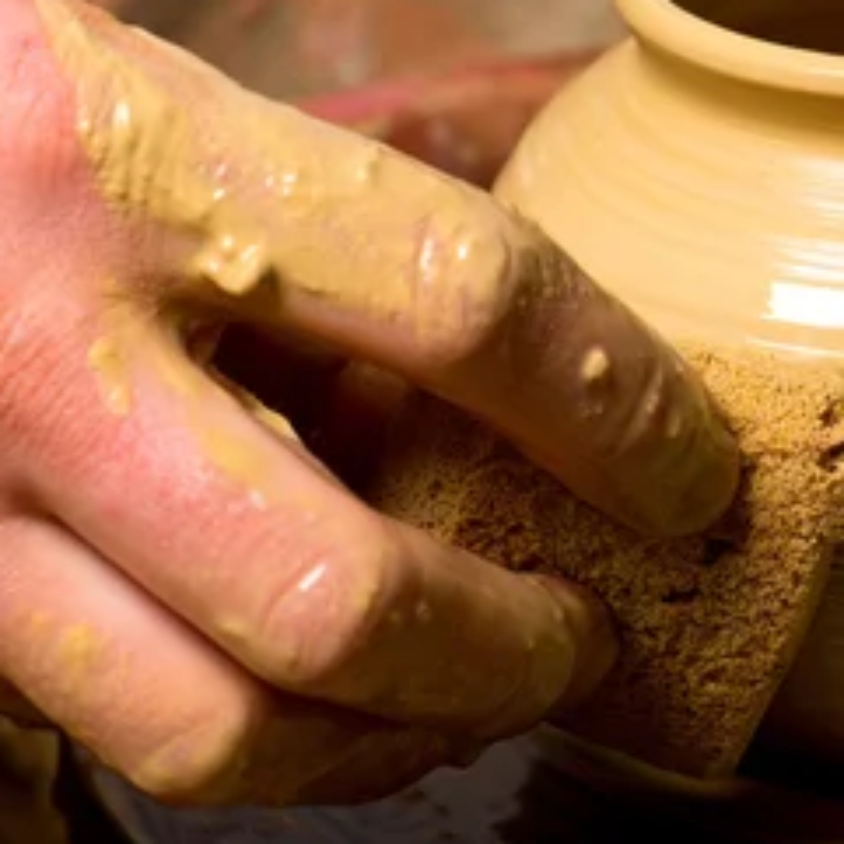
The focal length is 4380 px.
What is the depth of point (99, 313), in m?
0.456
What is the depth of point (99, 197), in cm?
45.7
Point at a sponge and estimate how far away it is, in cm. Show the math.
Location: (649, 583)
Edges: (365, 495), (828, 576)
Size in the image = sqrt((828 - 365)**2 + (576 - 495)**2) = 470 px
Real size ~ 5.3 cm
Distance from the camera = focal length * real size / size in the image = 4380 * 5.3 / 470 = 49.4 cm
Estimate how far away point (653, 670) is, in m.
0.502
